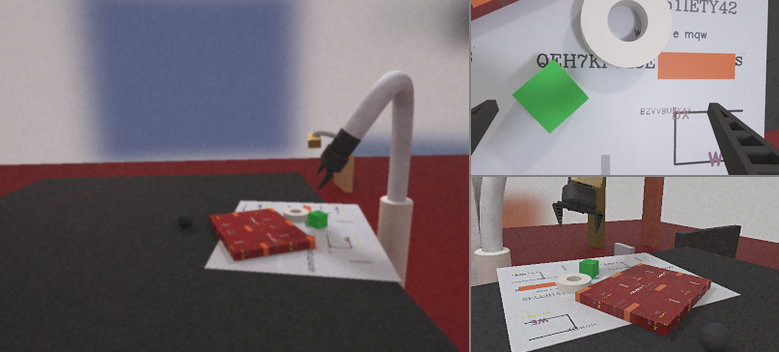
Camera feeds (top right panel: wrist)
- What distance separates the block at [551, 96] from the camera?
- 17 centimeters
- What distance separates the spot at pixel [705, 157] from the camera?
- 23 centimeters
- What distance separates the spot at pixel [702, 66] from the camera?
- 23 centimeters
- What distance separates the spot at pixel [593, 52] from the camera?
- 19 centimeters
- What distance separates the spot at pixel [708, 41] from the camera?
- 23 centimeters
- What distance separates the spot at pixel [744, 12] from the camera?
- 23 centimeters
